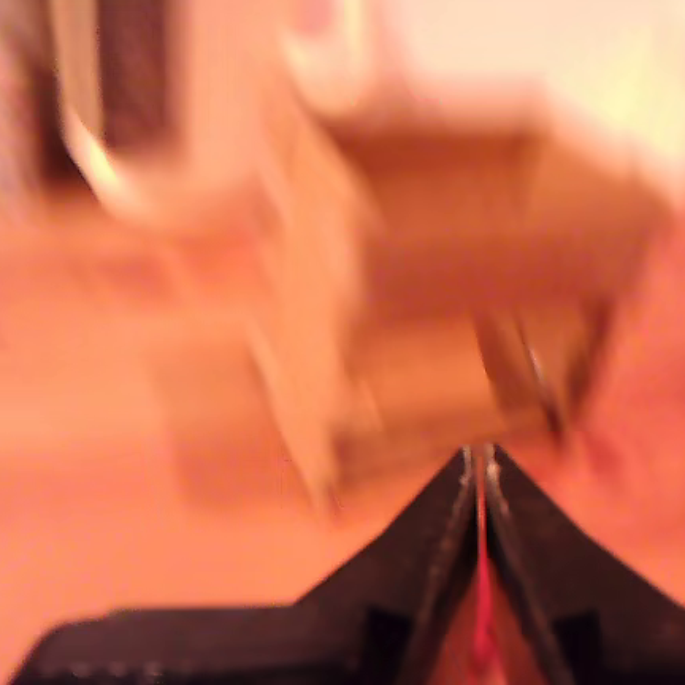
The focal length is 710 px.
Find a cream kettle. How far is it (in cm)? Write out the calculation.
Location: (176, 18)
Opposite edges: (57, 76), (373, 66)
Span in the image = √((373 - 57)² + (76 - 66)²) = 316 px
True span ≈ 21.2 cm
Depth = focal length · true span / span in the image = 710 · 21.2 / 316 = 47.6 cm
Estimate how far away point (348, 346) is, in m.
0.298
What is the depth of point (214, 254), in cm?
53.1
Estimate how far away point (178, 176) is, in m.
0.515
